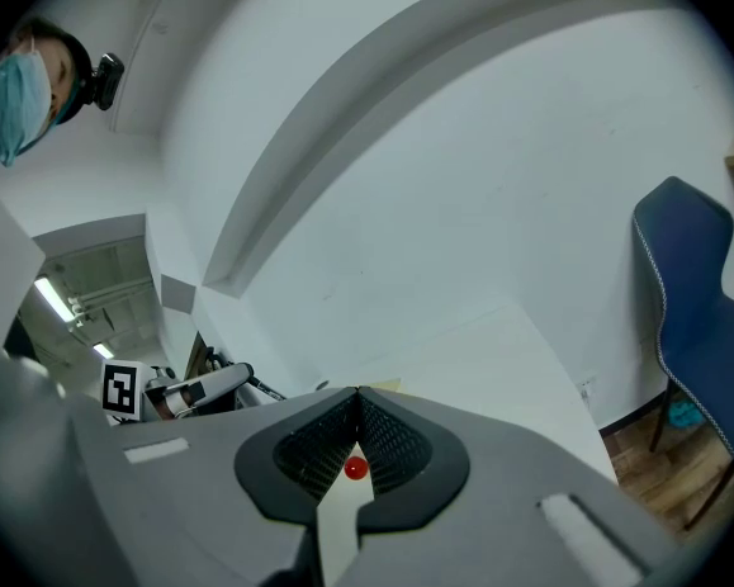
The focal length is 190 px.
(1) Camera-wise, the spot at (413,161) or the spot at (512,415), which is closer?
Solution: the spot at (512,415)
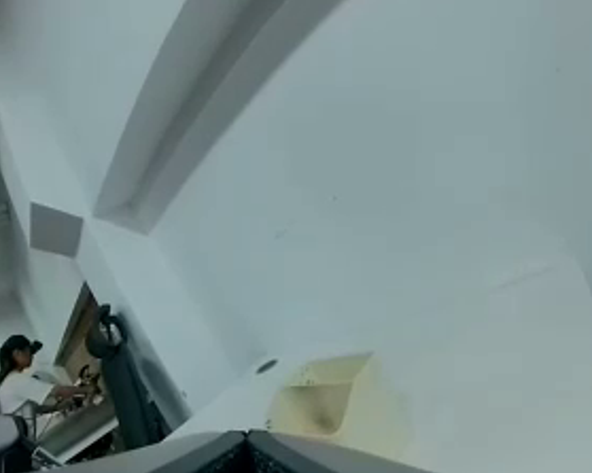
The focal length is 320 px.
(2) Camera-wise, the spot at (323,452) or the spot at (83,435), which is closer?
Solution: the spot at (323,452)
